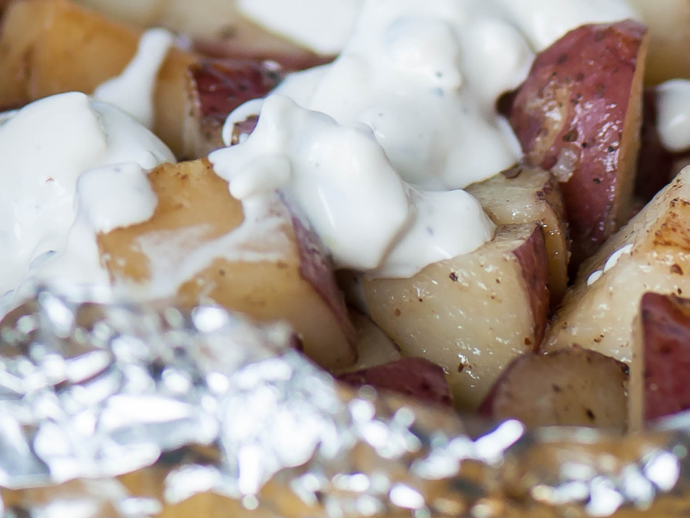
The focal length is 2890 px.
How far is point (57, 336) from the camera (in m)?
0.275
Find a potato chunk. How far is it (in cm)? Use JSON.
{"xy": [231, 261], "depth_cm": 28.7}
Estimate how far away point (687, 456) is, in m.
0.272
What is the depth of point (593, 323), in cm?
30.5
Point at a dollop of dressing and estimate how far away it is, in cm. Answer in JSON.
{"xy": [390, 125], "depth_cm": 31.4}
